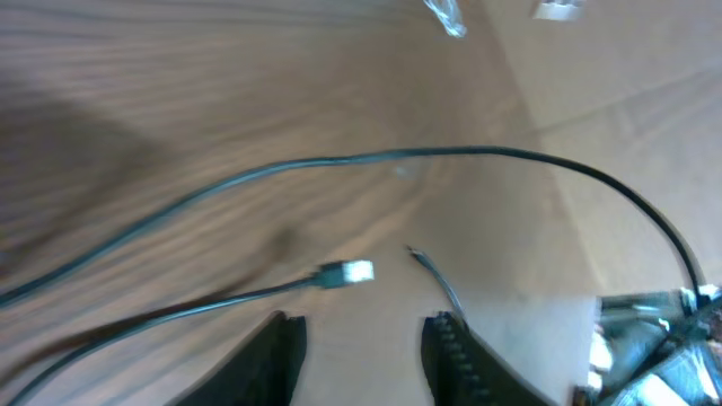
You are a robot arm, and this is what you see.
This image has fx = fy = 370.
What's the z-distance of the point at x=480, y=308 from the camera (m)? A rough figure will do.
0.40 meters

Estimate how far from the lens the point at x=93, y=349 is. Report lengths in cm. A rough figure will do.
15 centimeters

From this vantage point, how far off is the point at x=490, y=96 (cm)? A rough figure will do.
61 centimeters

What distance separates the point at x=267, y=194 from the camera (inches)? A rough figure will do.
9 inches

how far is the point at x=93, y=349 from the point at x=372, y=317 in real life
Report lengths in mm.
176 millimeters

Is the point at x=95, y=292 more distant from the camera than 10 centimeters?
yes

